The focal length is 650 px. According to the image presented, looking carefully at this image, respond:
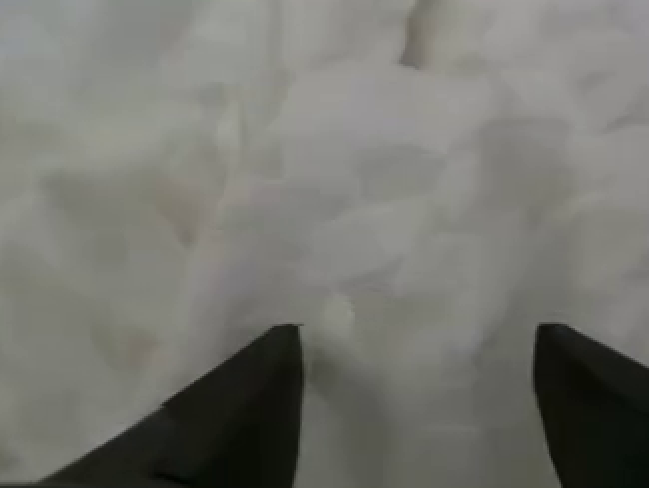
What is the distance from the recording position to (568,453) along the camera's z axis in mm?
90

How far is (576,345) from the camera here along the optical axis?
0.307ft

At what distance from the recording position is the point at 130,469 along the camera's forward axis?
2.47 inches

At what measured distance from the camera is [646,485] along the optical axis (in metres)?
0.070

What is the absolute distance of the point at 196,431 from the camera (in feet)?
0.230

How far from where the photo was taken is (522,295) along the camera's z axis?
145 millimetres

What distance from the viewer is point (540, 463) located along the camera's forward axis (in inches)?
5.43
